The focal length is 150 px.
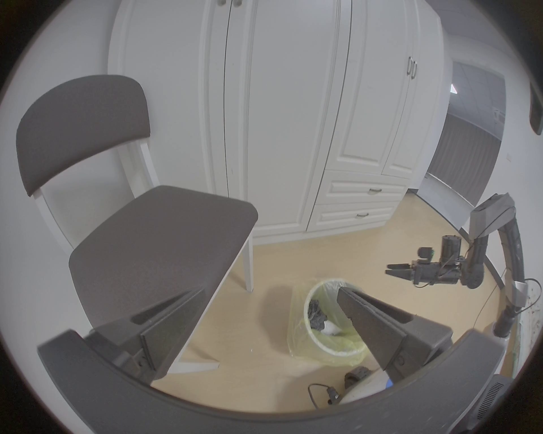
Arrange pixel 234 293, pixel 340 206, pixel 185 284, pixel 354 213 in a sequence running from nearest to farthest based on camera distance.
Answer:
pixel 185 284 < pixel 234 293 < pixel 340 206 < pixel 354 213

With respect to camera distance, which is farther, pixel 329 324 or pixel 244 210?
pixel 329 324

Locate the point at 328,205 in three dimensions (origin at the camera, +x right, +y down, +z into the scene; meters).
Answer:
(0.295, -0.064, 0.728)

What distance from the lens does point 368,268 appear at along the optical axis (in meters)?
0.726

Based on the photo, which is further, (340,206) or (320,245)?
(320,245)

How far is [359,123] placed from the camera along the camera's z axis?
18.89 inches

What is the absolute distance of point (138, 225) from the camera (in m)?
0.256

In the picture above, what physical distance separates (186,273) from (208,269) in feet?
0.114

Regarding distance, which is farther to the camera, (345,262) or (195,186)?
(345,262)

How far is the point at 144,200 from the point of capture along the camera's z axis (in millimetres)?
328

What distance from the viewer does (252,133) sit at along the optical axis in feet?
1.443

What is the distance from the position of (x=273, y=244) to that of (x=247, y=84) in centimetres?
74.6

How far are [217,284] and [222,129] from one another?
1.439ft

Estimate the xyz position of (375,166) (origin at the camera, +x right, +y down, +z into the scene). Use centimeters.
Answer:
(54.1, -26.6, 63.8)

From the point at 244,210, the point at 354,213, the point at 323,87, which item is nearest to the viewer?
the point at 244,210

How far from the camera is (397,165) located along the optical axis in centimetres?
66.7

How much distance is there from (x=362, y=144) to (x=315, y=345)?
751 millimetres

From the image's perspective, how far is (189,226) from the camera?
272 mm

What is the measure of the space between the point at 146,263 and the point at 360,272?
90.0cm

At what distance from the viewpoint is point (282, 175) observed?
1.857ft

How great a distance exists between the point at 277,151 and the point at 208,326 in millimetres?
714

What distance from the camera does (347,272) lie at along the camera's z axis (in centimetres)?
70.8

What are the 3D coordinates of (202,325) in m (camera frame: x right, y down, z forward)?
(-0.268, 0.424, 0.458)
